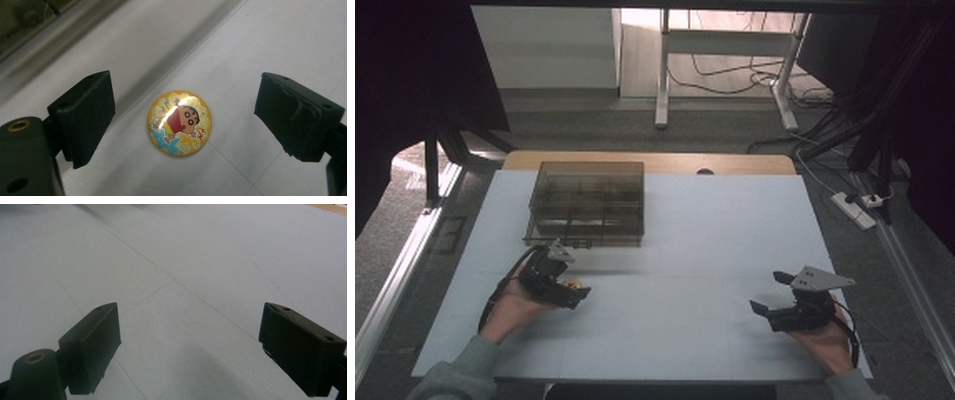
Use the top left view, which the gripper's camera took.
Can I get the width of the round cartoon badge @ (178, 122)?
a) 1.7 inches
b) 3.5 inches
a
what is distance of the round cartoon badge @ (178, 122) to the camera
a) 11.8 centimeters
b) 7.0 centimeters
a
